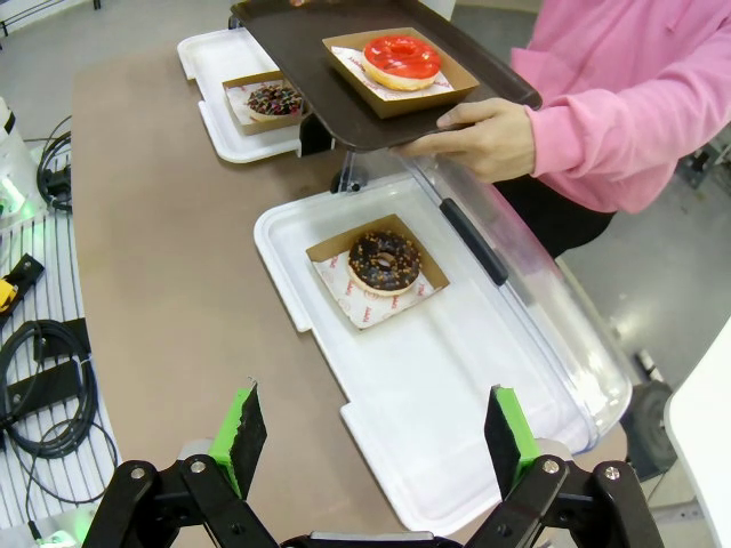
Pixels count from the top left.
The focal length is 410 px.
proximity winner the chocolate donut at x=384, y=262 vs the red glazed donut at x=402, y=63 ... red glazed donut
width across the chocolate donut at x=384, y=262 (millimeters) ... 92
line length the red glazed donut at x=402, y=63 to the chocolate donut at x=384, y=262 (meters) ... 0.245
